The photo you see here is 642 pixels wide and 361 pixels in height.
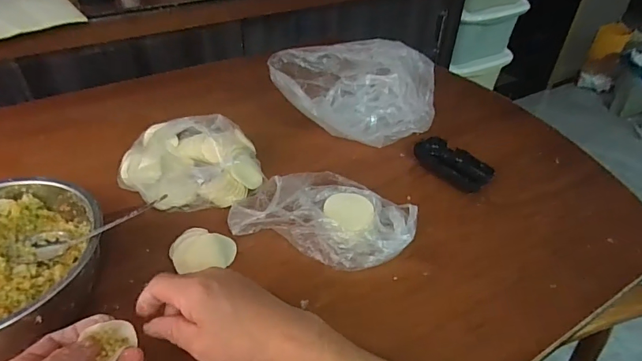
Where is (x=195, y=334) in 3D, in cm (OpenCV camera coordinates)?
(-9.5, 11.7, 32.1)

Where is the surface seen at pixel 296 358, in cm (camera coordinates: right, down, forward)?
(-1.8, 13.0, 31.2)

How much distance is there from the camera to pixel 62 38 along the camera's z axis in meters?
0.75

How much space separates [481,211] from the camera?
55.1cm

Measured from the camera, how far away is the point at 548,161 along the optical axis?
2.125ft

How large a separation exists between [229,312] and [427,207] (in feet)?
1.07

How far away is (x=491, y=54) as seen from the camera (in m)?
1.64

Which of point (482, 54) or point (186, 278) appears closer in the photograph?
point (186, 278)

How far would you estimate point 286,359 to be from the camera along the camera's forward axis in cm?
31.2

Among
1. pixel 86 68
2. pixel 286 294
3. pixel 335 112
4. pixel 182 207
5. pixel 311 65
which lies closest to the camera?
pixel 286 294

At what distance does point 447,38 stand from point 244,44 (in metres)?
0.72

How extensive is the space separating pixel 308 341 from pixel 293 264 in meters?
0.16

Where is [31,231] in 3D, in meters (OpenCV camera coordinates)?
(-0.294, 0.052, 0.429)

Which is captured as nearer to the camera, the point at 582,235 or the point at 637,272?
the point at 637,272

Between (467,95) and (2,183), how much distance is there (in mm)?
687

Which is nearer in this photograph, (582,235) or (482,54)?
(582,235)

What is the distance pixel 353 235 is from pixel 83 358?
0.27m

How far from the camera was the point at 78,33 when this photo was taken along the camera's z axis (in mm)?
761

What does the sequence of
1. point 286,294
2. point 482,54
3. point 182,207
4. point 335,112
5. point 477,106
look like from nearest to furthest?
point 286,294
point 182,207
point 335,112
point 477,106
point 482,54

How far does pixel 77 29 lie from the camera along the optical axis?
75.7 cm

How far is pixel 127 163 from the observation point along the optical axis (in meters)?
0.54

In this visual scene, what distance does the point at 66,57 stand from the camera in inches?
31.90

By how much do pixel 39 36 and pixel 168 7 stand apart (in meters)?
0.23
